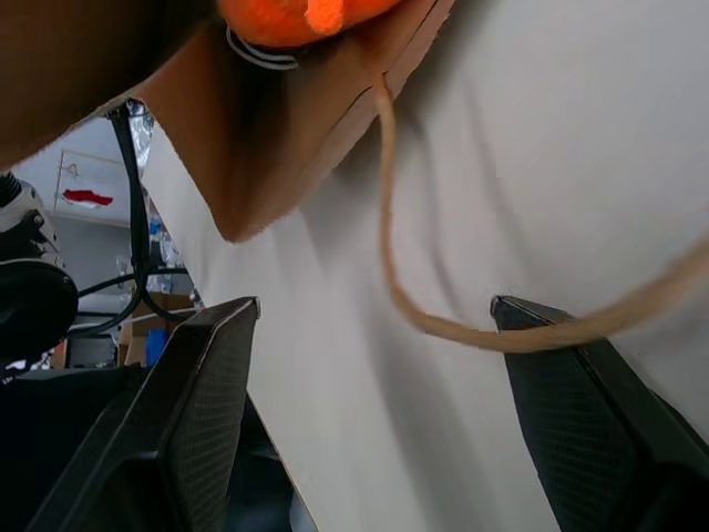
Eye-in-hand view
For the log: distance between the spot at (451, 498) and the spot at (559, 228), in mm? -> 75 millimetres
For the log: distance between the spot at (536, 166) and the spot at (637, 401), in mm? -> 61 millimetres
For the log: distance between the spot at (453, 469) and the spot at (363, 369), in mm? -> 47 millimetres
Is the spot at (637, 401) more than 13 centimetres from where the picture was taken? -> no
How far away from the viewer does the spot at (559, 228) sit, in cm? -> 9.8 centimetres
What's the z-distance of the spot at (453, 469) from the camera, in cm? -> 11.6 centimetres
